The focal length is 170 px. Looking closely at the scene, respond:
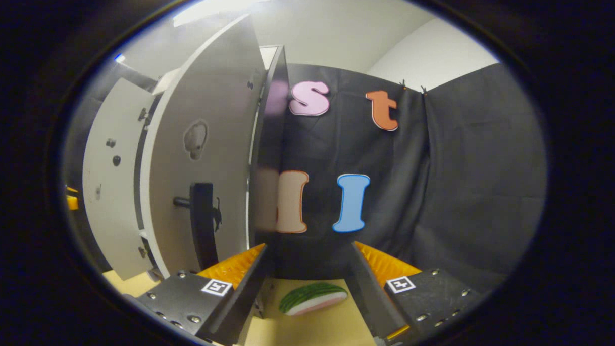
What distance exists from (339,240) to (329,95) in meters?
0.82

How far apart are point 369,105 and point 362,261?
2.718ft

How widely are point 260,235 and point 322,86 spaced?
2.621 ft

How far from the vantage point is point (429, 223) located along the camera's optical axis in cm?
63.1

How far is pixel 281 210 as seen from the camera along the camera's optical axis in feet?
2.30

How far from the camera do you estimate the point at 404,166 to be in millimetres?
706

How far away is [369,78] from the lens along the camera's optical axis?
741 mm

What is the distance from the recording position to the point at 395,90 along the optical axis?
73.3cm

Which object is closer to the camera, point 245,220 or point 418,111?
point 245,220

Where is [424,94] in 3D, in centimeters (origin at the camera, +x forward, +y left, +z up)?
(69.9, -73.4, 57.3)

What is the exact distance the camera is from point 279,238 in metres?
0.71

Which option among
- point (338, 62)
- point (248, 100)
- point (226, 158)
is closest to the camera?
point (226, 158)

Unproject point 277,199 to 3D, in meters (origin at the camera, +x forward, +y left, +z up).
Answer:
(0.664, 0.129, -0.129)

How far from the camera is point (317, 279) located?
72.4 centimetres

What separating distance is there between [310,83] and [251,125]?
58.4 cm

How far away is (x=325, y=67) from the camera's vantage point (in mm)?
741

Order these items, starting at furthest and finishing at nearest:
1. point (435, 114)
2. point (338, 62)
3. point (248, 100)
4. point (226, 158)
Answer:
point (338, 62)
point (435, 114)
point (248, 100)
point (226, 158)

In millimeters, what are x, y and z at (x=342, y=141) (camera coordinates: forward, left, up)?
(716, -163, 168)

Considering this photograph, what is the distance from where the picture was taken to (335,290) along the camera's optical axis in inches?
20.58

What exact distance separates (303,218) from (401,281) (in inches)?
26.74

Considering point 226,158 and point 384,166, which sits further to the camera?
point 384,166

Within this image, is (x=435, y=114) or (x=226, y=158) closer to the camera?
(x=226, y=158)

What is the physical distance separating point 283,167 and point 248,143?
14.97 inches
